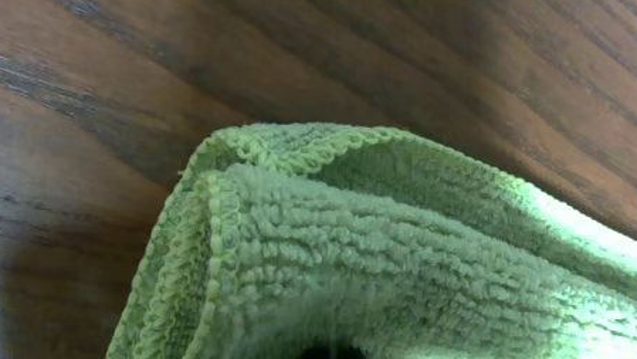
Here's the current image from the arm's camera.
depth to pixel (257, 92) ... 89 millimetres
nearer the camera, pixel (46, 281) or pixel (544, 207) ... pixel (46, 281)
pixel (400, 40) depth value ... 101 millimetres
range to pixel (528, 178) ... 122 millimetres
